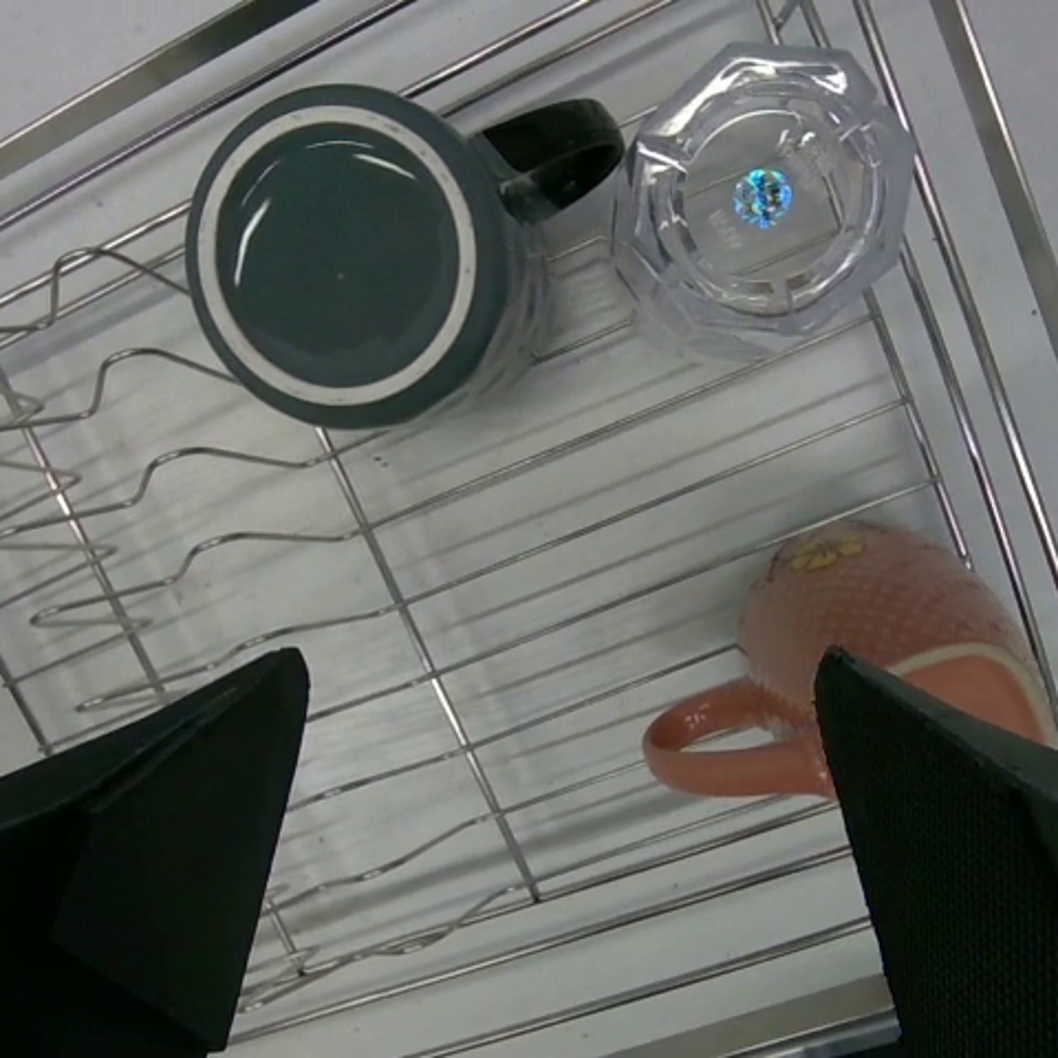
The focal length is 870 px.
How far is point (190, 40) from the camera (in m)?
0.226
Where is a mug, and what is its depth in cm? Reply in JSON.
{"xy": [364, 263], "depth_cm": 21.0}
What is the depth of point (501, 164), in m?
0.214
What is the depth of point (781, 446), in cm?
32.1
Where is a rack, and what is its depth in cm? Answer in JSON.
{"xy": [508, 578], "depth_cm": 34.2}
